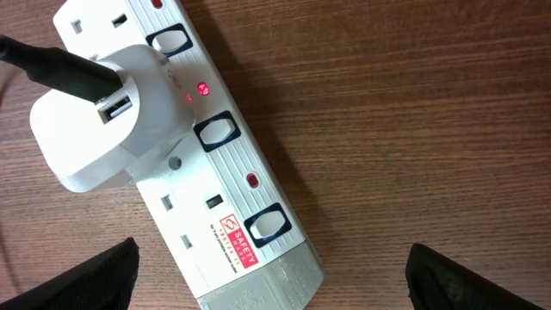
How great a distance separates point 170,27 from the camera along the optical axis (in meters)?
0.147

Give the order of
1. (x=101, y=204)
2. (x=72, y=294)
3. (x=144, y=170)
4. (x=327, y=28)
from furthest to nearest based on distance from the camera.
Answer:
(x=101, y=204), (x=327, y=28), (x=144, y=170), (x=72, y=294)

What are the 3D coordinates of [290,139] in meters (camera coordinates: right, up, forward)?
(0.010, 0.009, 0.159)

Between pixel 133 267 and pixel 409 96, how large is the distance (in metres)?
0.149

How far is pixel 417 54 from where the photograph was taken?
0.148 metres

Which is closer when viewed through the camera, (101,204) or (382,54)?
(382,54)

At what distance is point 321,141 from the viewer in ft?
0.514

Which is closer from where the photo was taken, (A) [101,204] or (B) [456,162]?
(B) [456,162]

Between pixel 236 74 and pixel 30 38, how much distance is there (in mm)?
145

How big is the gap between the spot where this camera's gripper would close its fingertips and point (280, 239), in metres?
0.043

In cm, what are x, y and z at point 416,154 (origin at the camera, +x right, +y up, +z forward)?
(7.7, 0.0, 14.9)

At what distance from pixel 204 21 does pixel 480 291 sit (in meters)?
0.175

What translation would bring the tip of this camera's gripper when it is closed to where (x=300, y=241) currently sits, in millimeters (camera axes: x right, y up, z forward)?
(14, -8, 44)

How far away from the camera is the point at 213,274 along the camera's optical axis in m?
0.140

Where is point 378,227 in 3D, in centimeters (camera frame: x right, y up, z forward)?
(5.8, -4.0, 15.3)

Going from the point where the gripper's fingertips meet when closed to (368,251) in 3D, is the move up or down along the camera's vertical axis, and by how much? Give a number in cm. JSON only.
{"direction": "down", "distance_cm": 1.8}

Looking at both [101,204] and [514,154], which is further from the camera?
[101,204]

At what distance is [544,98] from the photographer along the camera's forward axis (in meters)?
0.139

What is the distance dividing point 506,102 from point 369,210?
3.50 inches

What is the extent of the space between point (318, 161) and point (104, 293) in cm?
11.3

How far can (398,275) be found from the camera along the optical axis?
0.151m

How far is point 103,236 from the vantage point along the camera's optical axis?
0.586ft

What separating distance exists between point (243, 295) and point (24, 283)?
0.163m

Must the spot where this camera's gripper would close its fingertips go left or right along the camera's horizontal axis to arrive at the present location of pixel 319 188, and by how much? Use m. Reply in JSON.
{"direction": "right", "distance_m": 0.027}

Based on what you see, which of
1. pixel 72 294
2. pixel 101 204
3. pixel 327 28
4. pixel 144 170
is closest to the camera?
pixel 72 294

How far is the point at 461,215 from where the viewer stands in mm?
146

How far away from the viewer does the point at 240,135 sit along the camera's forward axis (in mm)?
143
